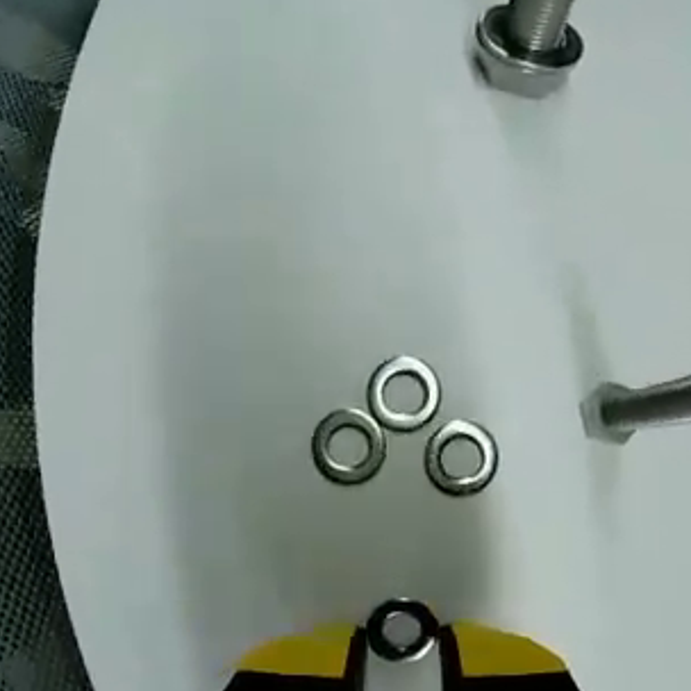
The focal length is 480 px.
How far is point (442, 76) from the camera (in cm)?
13.6
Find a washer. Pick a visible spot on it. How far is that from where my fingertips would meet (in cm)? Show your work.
Where the fingertips would meet: at (425, 615), depth ≈ 12.8 cm
Washer: at (403, 367), depth ≈ 12.8 cm
Ahead = object depth - fingertip depth = 12.8 - 12.8 = 0.0 cm
Right of the fingertips ≈ -0.6 cm
Down from the fingertips ≈ -6.9 cm
Distance = √(ahead² + right² + down²) = √(0.0² + (-0.6)² + (-6.9)²) = 6.9 cm
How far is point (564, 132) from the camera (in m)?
0.134
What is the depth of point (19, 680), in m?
0.118
